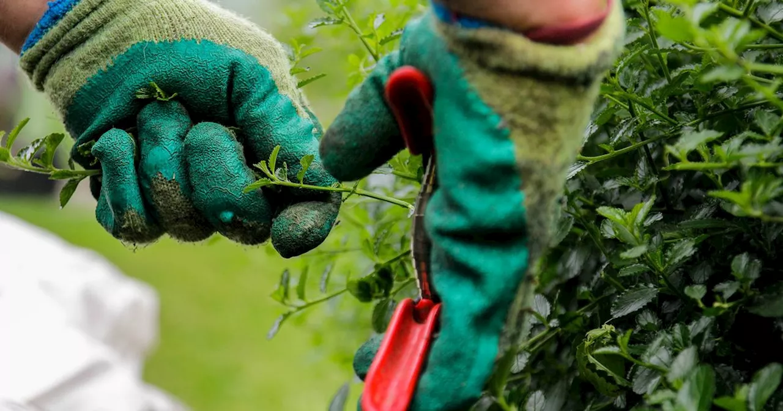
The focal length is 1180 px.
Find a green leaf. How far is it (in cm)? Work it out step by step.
Position in the image: (695, 141)
Edges: (674, 148), (719, 131)
Span in pixels = √((719 − 674)² + (148 − 131)²) = 48 px
Actual span ≈ 1.9 cm
Distance from the camera = focal length × actual span ÷ span in pixels = 1180 × 1.9 ÷ 48 = 46.7 cm
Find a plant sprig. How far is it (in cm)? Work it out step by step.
Position in the image: (305, 162)
Edges: (255, 166), (411, 205)
Span in pixels = √((411 − 255)² + (205 − 166)²) = 161 px
Actual span ≈ 7.7 cm
Distance from the camera = focal length × actual span ÷ span in pixels = 1180 × 7.7 ÷ 161 = 56.4 cm
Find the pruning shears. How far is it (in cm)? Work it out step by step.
Position in the image: (427, 305)
Edges: (399, 408), (418, 70)
Span in pixels = √((418 − 399)² + (408 − 70)²) = 339 px
Actual span ≈ 13.5 cm
Distance from the camera = focal length × actual span ÷ span in pixels = 1180 × 13.5 ÷ 339 = 47.0 cm
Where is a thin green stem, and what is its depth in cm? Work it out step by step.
Position in the image: (344, 190)
Edges: (269, 179), (411, 204)
Span in pixels = √((411 − 269)² + (204 − 179)²) = 144 px
Actual span ≈ 7.3 cm
Distance from the camera = focal length × actual span ÷ span in pixels = 1180 × 7.3 ÷ 144 = 59.8 cm
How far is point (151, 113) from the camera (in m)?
0.601
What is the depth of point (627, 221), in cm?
51.5
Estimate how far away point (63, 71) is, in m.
0.620
